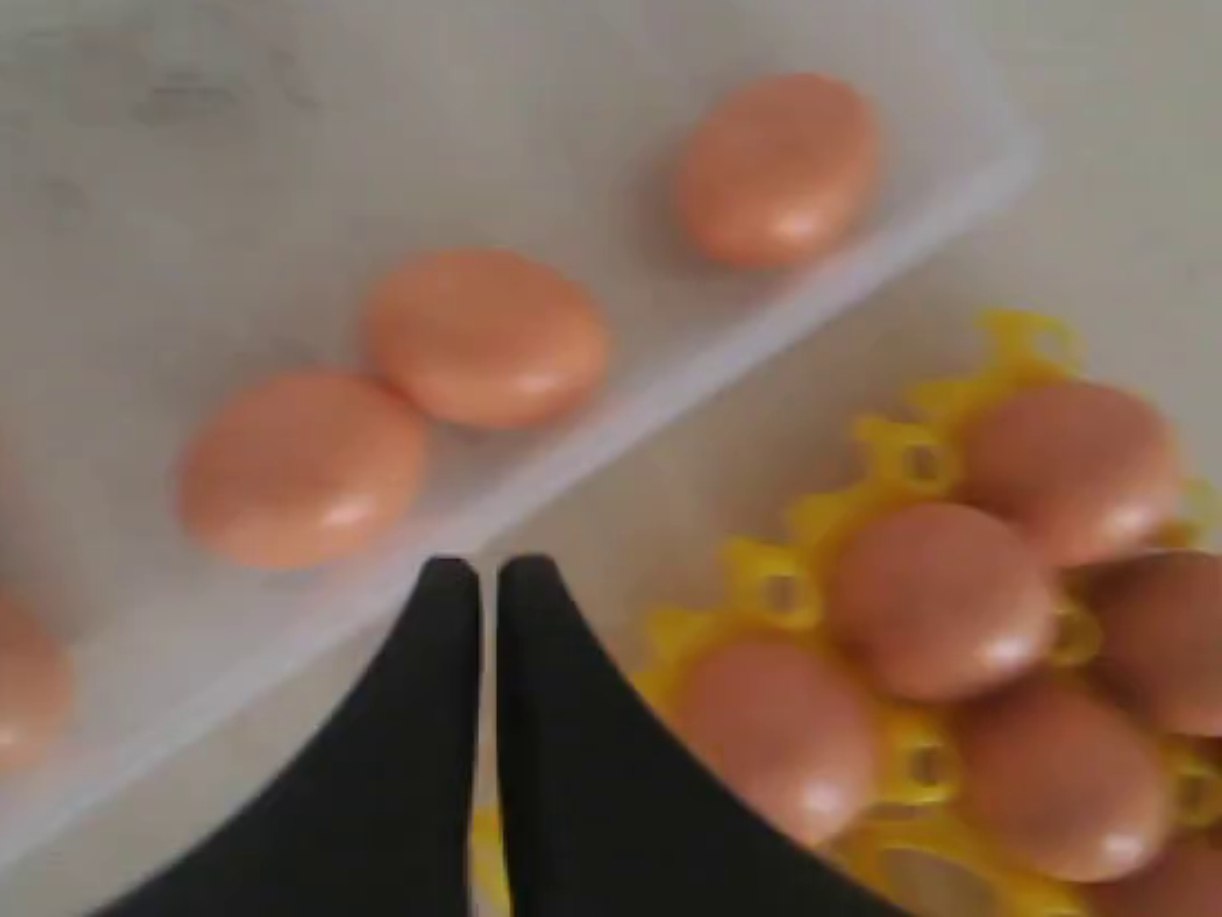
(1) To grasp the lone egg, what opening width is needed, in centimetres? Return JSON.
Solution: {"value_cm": 5}
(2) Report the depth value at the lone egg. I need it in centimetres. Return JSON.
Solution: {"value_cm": 27}
